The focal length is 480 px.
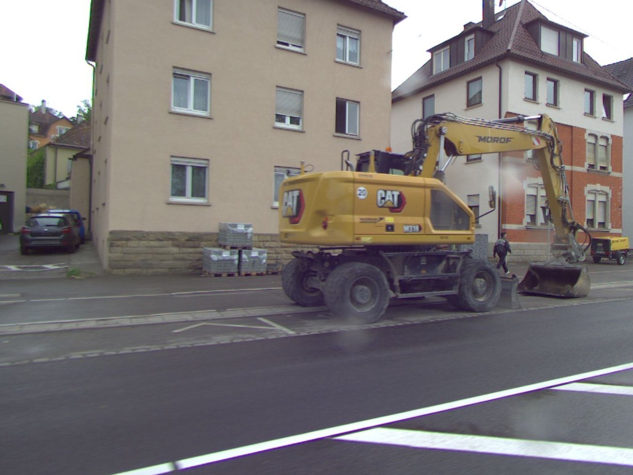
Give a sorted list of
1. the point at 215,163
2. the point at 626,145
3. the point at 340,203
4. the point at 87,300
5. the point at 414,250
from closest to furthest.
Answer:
the point at 340,203, the point at 414,250, the point at 87,300, the point at 215,163, the point at 626,145

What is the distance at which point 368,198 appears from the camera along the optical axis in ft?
26.5

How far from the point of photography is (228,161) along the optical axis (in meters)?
16.4

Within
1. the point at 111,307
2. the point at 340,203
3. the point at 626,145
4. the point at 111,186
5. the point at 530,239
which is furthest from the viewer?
the point at 626,145

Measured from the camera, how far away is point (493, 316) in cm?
818

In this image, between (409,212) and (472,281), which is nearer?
(409,212)

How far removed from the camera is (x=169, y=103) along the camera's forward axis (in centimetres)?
1572

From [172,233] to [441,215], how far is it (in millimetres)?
9545

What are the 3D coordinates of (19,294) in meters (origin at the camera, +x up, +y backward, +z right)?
(-1.11, -10.53, -6.10)

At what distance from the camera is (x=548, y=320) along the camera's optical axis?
25.3 feet

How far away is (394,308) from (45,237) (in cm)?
1406

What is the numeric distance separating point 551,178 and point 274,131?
31.1ft

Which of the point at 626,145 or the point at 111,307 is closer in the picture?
the point at 111,307

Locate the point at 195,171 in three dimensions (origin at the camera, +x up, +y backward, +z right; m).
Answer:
(2.10, -16.26, -3.99)

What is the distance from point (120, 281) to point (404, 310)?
765cm

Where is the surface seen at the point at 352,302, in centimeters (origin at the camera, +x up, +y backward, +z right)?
(-107, -826, 64)

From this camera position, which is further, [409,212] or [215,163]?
[215,163]

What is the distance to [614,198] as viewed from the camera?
26648mm

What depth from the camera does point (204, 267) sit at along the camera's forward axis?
15.2 metres

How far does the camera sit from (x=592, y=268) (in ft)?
60.6

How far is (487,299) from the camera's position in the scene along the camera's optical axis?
30.2 feet

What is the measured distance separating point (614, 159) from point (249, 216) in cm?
2254

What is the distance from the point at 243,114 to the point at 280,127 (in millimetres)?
1402
